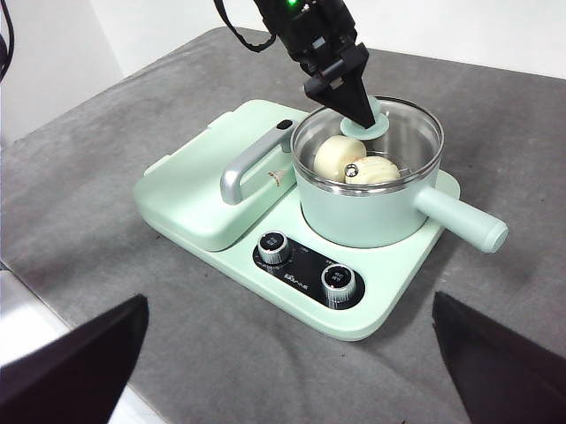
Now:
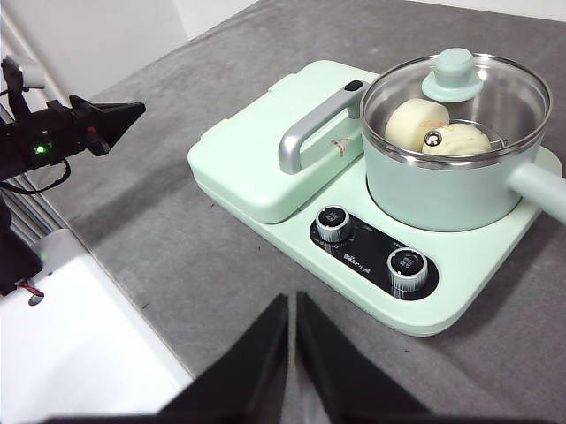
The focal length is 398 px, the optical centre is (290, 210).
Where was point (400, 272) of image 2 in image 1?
[332, 286]
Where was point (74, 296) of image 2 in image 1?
[20, 337]
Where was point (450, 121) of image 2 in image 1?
[367, 153]
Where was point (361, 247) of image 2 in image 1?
[298, 267]
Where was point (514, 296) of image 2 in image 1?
[429, 299]
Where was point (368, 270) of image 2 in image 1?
[306, 287]
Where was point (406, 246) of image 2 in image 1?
[336, 263]
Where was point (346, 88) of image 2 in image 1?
[278, 127]
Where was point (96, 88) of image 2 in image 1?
[26, 123]
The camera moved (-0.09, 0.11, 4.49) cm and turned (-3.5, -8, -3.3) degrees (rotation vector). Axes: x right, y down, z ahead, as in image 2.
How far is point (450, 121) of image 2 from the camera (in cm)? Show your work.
Same point in image 1: (367, 153)
Lens distortion: small
Without the rotation = (367, 153) rotated by (3.5, 8, 3.3) degrees = (432, 132)
Disparity in x = 432 - 450 = -18 px
Pixels from centre = 432 - 290 = 142 px
Depth = (focal length * move right - pixels from centre * move ahead) / disparity = (398 * (-0.09) - 142 * 4.49) / (-18) = (-35.82 - 637.58) / (-18) = -673.4 / (-18) = 37.4 cm
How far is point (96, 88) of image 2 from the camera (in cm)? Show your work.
Same point in image 1: (26, 123)
Lens distortion: small
Without the rotation = (26, 123) rotated by (3.5, 8, 3.3) degrees = (102, 92)
Disparity in x = 102 - 96 = 6 px, too small to triangulate
Estimated depth: about 147.4 cm
